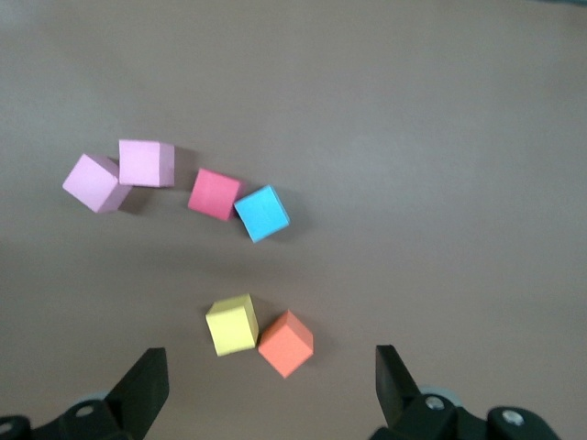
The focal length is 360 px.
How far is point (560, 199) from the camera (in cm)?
54.9
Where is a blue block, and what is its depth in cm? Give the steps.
Position in the image: (263, 215)
Edges: (252, 193), (272, 233)
Span in pixels = sqrt((272 - 252)^2 + (233 - 193)^2) = 45 px
True span ≈ 6.4 cm
Depth = focal length * true span / span in pixels = 360 * 6.4 / 45 = 51.2 cm
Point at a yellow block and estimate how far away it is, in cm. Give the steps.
Position in the image: (231, 318)
Edges: (226, 300), (239, 350)
Span in pixels = sqrt((239 - 226)^2 + (350 - 300)^2) = 52 px
True span ≈ 8.0 cm
Depth = focal length * true span / span in pixels = 360 * 8.0 / 52 = 55.4 cm
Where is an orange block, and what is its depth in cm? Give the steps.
Position in the image: (286, 346)
Edges: (269, 362), (304, 326)
Span in pixels = sqrt((304 - 269)^2 + (362 - 326)^2) = 50 px
True span ≈ 7.7 cm
Depth = focal length * true span / span in pixels = 360 * 7.7 / 50 = 55.4 cm
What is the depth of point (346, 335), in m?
0.58
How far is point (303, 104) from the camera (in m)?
0.55
